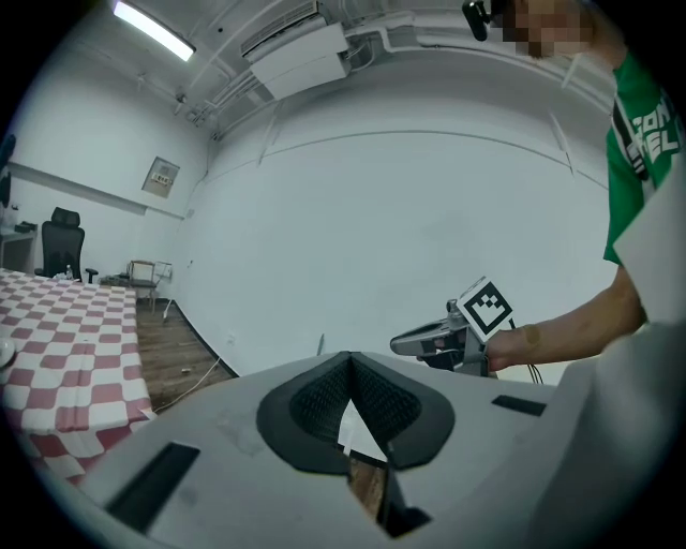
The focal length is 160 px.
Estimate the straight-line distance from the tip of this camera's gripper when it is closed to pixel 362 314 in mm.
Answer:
729

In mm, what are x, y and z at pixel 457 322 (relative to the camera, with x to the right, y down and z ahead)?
(158, 68, 201)

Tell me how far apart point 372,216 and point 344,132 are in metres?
0.818

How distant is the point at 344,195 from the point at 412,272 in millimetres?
614

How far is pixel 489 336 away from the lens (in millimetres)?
157

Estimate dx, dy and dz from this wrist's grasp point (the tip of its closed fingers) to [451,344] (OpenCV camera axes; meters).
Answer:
(0.142, 0.047, 0.087)

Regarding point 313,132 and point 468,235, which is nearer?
point 468,235

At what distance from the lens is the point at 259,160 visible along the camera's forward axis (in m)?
1.359

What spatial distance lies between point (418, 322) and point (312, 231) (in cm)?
80.1

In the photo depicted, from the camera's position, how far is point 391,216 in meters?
0.827

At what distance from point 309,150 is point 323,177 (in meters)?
0.381

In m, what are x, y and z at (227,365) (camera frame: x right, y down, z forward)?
(-1.089, 0.833, 1.178)

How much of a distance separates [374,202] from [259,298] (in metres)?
1.011

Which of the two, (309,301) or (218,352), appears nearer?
(309,301)

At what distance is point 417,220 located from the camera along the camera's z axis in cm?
77.5

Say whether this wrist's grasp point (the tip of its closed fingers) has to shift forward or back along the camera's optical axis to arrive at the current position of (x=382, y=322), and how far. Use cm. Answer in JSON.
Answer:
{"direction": "forward", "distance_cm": 66.9}

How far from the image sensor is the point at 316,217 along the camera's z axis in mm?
999

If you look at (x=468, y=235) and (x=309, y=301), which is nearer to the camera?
(x=468, y=235)

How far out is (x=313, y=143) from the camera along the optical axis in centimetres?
112.4

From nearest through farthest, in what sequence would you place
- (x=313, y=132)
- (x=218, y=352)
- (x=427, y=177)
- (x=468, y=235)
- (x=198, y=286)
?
(x=468, y=235) < (x=427, y=177) < (x=313, y=132) < (x=218, y=352) < (x=198, y=286)

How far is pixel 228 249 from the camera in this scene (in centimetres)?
132.9

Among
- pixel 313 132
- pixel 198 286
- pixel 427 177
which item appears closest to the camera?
pixel 427 177

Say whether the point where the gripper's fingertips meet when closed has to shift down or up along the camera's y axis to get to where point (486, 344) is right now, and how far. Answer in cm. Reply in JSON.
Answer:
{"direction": "down", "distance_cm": 3.5}

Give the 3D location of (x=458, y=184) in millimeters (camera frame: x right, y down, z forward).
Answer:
(605, -487, 710)

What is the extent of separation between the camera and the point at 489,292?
17.3cm

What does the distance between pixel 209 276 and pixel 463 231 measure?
2176 millimetres

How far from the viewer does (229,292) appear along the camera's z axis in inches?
49.04
